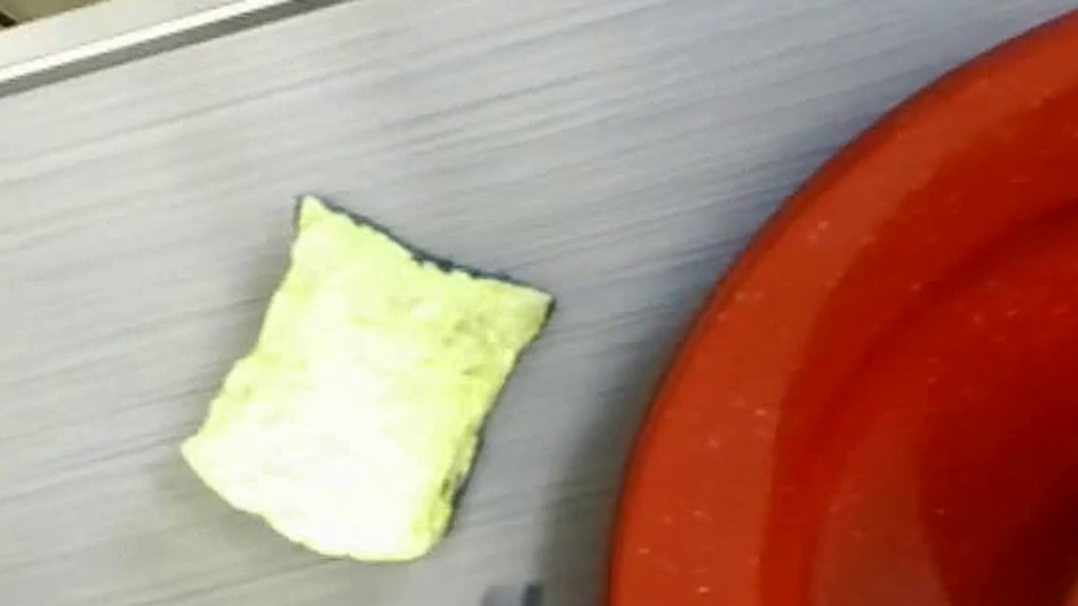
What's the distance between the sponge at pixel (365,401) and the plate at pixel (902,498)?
Roughly 11.5 centimetres.

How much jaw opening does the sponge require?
Around 4.9 centimetres, I'd say.

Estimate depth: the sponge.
It's about 28.6 centimetres away.

